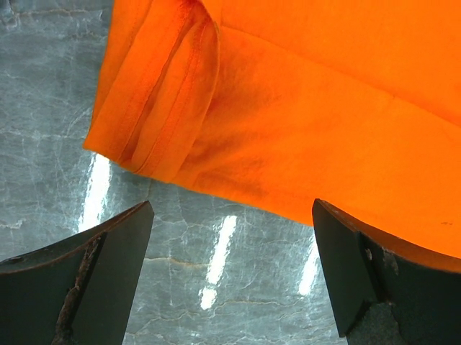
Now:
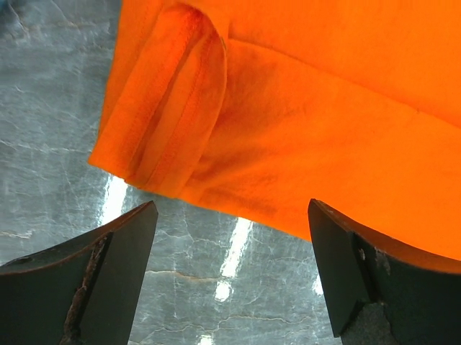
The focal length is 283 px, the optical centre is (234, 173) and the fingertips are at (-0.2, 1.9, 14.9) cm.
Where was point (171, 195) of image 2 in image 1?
[166, 180]
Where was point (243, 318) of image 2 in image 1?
[239, 303]
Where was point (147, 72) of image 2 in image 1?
[141, 58]
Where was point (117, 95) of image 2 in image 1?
[111, 80]
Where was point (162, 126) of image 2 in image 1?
[157, 110]
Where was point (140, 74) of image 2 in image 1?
[134, 59]
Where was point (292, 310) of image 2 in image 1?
[285, 293]
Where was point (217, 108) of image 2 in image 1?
[210, 92]
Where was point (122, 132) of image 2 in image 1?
[117, 116]
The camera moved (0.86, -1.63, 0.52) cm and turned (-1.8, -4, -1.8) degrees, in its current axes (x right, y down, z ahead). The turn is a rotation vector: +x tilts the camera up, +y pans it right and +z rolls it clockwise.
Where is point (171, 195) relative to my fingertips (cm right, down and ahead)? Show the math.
In image 1: (166, 180)
Lens distortion: small
Without the rotation = (166, 180) rotated by (1.8, 4, 1.8) degrees = (187, 169)
Parallax in y = 169 − 195 = -26 px
Pixels from centre = 169 − 173 = -4 px
Depth = (focal length × move down − pixels from centre × move ahead) / parallax = (283 × (-1.63) − (-4) × 0.52) / (-26) = (-461.29 − (-2.08)) / (-26) = -459.21 / (-26) = 17.7 cm
Right of the camera = (x − centre x) × depth / focal length = (171 − 234) × 17.7 / 283 = -3.9 cm
Down from the camera = (y − centre y) × depth / focal length = (195 − 173) × 17.7 / 283 = 1.4 cm
From the fingertips = (right, down, depth) − fingertips = (-3.9, 1.4, 17.7) − (-0.2, 1.9, 14.9) = (-3.7, -0.5, 2.8) cm
Between the fingers? no
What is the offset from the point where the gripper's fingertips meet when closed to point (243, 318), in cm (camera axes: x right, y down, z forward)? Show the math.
In image 1: (239, 303)
Lens distortion: small
Without the rotation = (239, 303) rotated by (1.8, 4, 1.8) degrees = (255, 293)
Parallax in y = 293 − 318 = -25 px
Pixels from centre = 293 − 173 = 120 px
Depth = (focal length × move down − pixels from centre × move ahead) / parallax = (283 × (-1.63) − 120 × 0.52) / (-25) = (-461.29 − 62.4) / (-25) = -523.69 / (-25) = 20.9 cm
Right of the camera = (x − centre x) × depth / focal length = (243 − 234) × 20.9 / 283 = 0.7 cm
Down from the camera = (y − centre y) × depth / focal length = (318 − 173) × 20.9 / 283 = 10.7 cm
From the fingertips = (right, down, depth) − fingertips = (0.7, 10.7, 20.9) − (-0.2, 1.9, 14.9) = (0.9, 8.8, 6.0) cm
Between the fingers? no
